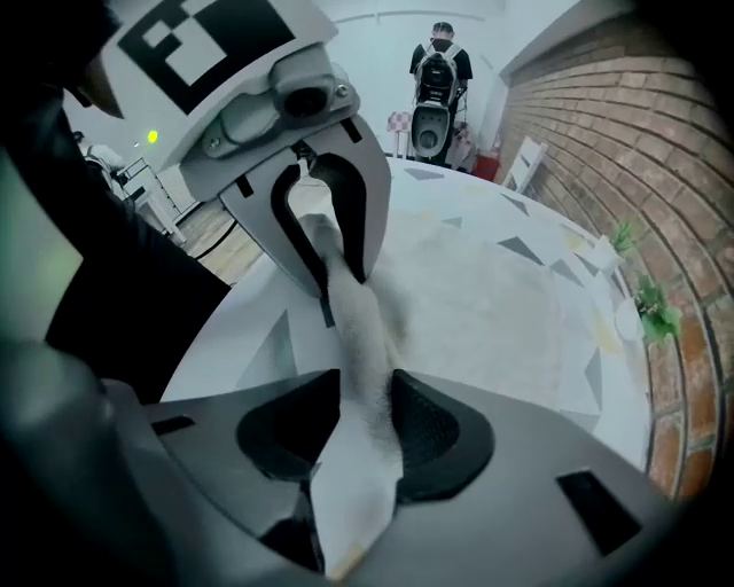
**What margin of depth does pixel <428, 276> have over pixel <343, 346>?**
Roughly 3.4 centimetres

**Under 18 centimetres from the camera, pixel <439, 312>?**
Yes

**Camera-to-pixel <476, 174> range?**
Roughly 140.3 centimetres

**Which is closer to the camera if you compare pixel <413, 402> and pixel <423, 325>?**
Pixel <413, 402>

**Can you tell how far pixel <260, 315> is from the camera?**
Roughly 14.1 centimetres

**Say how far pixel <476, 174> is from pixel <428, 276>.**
Roughly 198.5 centimetres

